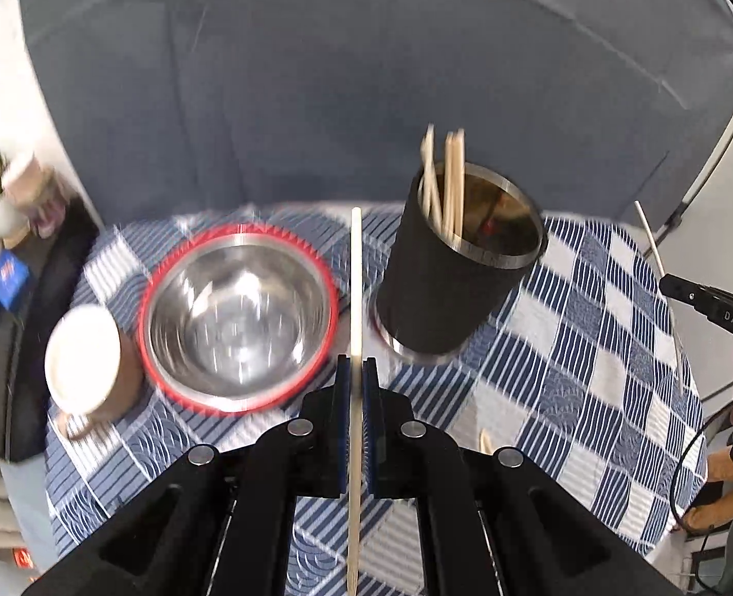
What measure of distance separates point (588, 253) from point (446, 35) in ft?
1.38

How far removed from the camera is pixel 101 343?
0.20m

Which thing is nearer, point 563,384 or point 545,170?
point 563,384

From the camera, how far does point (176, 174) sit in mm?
307

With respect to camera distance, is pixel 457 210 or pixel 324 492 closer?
pixel 324 492

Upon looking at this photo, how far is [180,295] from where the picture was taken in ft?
0.88

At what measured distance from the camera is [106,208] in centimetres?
31.5

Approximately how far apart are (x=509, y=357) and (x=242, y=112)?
0.39m

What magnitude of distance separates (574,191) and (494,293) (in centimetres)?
38.2

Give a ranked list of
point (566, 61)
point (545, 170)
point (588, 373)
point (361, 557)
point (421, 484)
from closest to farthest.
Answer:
point (421, 484) → point (361, 557) → point (566, 61) → point (588, 373) → point (545, 170)

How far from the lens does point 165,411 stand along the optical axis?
0.24 m

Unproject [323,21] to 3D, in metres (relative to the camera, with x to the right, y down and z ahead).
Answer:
(-0.034, -0.240, 0.196)

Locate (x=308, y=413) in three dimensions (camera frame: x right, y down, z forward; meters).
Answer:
(-0.017, 0.034, 0.089)

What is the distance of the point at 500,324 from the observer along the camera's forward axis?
0.35 meters

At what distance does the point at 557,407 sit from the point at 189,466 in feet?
1.21

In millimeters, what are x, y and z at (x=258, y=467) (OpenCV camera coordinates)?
(-25, 40, 63)

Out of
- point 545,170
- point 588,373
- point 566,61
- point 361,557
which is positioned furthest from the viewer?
point 545,170

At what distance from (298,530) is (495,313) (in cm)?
31.2

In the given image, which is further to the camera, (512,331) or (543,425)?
(512,331)

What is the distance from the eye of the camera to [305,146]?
317mm

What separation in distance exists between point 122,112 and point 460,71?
1.178 ft

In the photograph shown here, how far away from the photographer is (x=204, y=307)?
0.931 ft

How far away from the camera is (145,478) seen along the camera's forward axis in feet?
0.68
